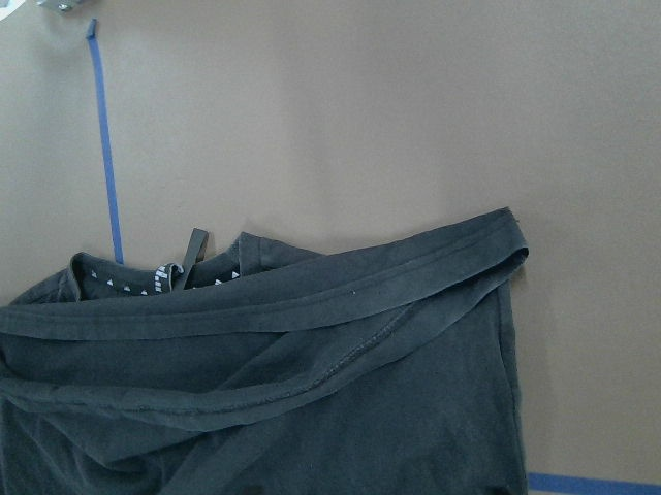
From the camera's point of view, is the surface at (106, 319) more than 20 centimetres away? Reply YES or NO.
YES
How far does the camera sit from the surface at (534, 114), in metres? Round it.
Estimated at 0.25 metres.
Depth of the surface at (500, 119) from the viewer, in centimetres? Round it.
The camera is 26 centimetres from the surface at (500, 119).
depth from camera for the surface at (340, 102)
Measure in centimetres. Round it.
31 centimetres, roughly.
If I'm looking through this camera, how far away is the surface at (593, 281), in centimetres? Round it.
Looks like 24 centimetres.
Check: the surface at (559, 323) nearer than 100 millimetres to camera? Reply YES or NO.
NO
